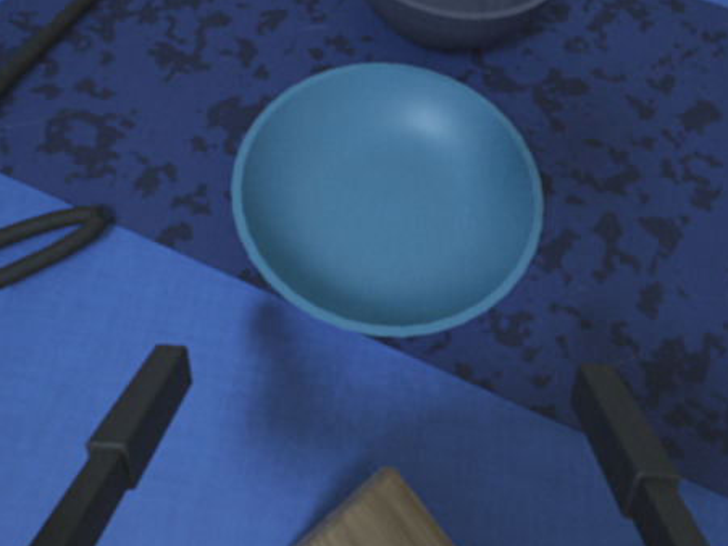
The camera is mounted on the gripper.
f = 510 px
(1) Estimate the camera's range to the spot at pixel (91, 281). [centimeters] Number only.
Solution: 17.7
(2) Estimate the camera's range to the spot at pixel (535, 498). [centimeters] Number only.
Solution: 16.3
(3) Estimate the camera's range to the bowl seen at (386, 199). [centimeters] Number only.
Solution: 18.9
